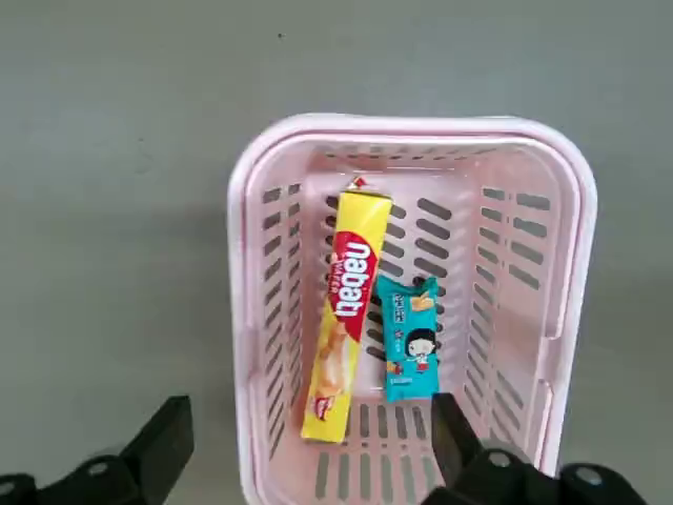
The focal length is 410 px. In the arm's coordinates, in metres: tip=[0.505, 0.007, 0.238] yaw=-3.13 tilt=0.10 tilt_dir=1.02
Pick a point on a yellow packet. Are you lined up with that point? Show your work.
Yellow packet: at (346, 306)
Spot straight below the gripper: (337, 291)
Gap right in the image ≈ 0.007 m
Gap up in the image ≈ -0.011 m
Image right, in the arm's axes = (cos(yaw), sin(yaw)) = (cos(-3.13), sin(-3.13)) = (-1.000, -0.012)
Image up, in the arm's axes = (-sin(yaw), cos(yaw)) = (0.012, -1.000)
Move = gap right × image right + gap up × image up = 0.007 × (-1.000, -0.012) + (-0.011) × (0.012, -1.000) = (-0.007, 0.011) m
Goal = tip + move = (0.505, 0.007) + (-0.007, 0.011) = (0.498, 0.018) m
Length of the move = √((-0.007)² + 0.011²) = 0.013 m
Lined up (within 0.02 m)? 0.013 < 0.02, so yes
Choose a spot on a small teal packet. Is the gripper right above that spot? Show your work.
Small teal packet: at (411, 338)
Spot straight below the gripper: (337, 291)
Gap right in the image ≈ 0.061 m
Gap up in the image ≈ -0.061 m
Image right, in the arm's axes = (cos(yaw), sin(yaw)) = (cos(-3.13), sin(-3.13)) = (-1.000, -0.012)
Image up, in the arm's axes = (-sin(yaw), cos(yaw)) = (0.012, -1.000)
Move = gap right × image right + gap up × image up = 0.061 × (-1.000, -0.012) + (-0.061) × (0.012, -1.000) = (-0.062, 0.060) m
Goal = tip + move = (0.505, 0.007) + (-0.062, 0.060) = (0.443, 0.067) m
Length of the move = √((-0.062)² + 0.060²) = 0.086 m
Lined up (within 0.02 m)? 0.086 ≥ 0.02, so no
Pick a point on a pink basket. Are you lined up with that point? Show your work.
Pink basket: at (247, 315)
Spot straight below the gripper: (337, 291)
Gap right in the image ≈ -0.049 m
Gap up in the image ≈ 0.003 m
Image right, in the arm's axes = (cos(yaw), sin(yaw)) = (cos(-3.13), sin(-3.13)) = (-1.000, -0.012)
Image up, in the arm's axes = (-sin(yaw), cos(yaw)) = (0.012, -1.000)
Move = gap right × image right + gap up × image up = -0.049 × (-1.000, -0.012) + 0.003 × (0.012, -1.000) = (0.049, -0.002) m
Goal = tip + move = (0.505, 0.007) + (0.049, -0.002) = (0.554, 0.005) m
Length of the move = √(0.049² + (-0.002)²) = 0.049 m
Lined up (within 0.02 m)? 0.049 ≥ 0.02, so no
